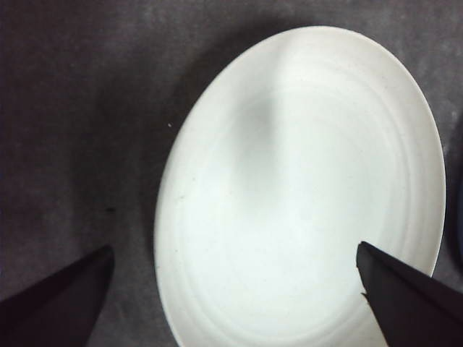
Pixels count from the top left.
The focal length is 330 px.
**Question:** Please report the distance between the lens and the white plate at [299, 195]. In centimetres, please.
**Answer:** About 19.9cm.

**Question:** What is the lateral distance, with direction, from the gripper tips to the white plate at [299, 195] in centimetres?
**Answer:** 3.7cm right.

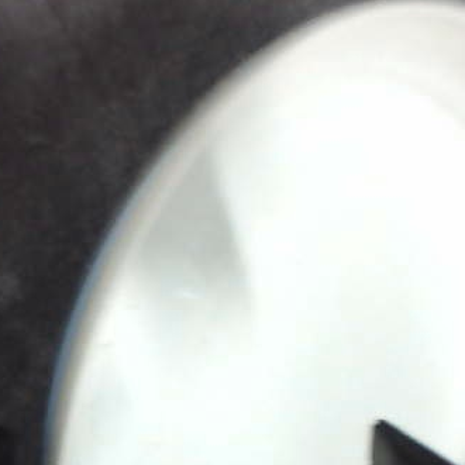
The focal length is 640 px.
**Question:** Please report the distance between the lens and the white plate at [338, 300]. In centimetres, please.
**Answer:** About 18.4cm.

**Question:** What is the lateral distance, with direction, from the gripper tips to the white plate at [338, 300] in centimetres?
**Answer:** 4.1cm right.

